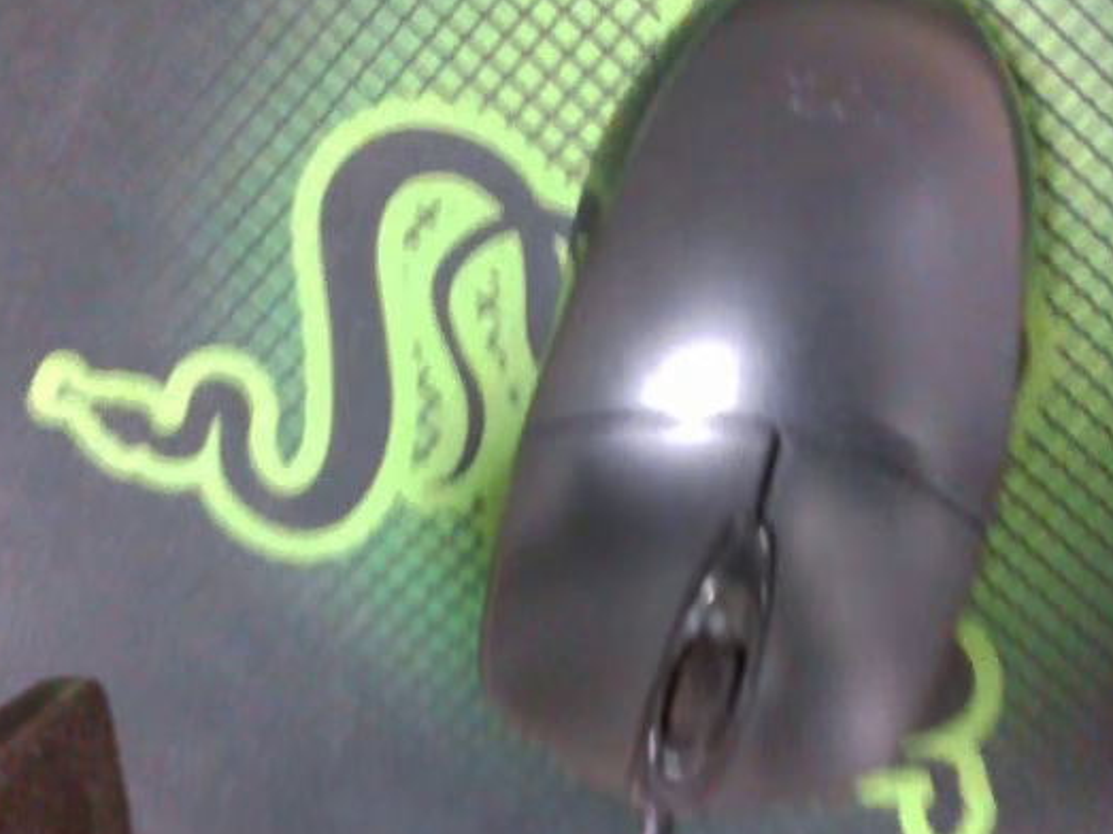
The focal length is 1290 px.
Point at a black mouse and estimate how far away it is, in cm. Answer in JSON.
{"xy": [767, 439], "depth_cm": 14.2}
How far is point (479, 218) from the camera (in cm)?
17.7
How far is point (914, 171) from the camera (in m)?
0.141
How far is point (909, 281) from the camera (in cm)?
14.1
